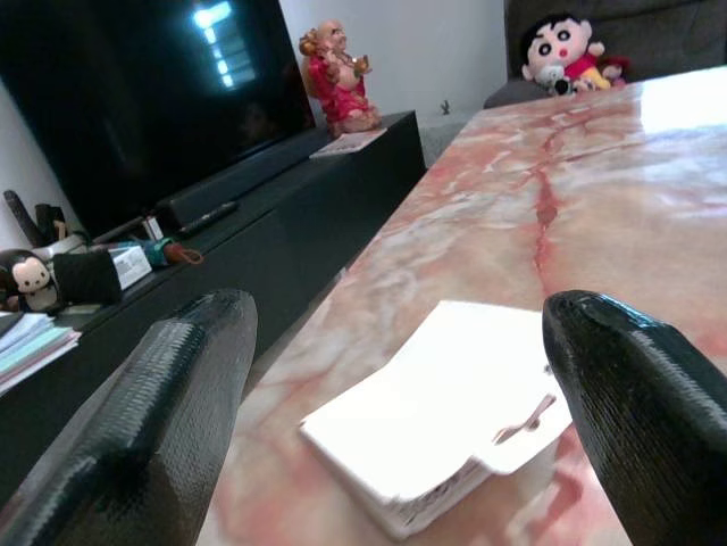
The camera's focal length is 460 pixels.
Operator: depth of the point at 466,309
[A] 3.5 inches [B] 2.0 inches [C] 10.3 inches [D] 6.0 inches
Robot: C
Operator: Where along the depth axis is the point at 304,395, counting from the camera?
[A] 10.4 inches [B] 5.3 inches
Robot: A
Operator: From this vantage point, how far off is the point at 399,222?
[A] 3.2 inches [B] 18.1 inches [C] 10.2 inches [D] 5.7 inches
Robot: B
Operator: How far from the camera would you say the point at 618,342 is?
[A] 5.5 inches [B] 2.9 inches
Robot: B
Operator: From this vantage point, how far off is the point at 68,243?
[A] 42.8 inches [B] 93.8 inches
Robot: A
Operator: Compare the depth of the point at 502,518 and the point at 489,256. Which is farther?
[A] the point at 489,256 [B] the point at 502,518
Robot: A
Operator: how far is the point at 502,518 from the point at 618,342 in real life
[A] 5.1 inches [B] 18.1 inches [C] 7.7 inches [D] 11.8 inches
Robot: A
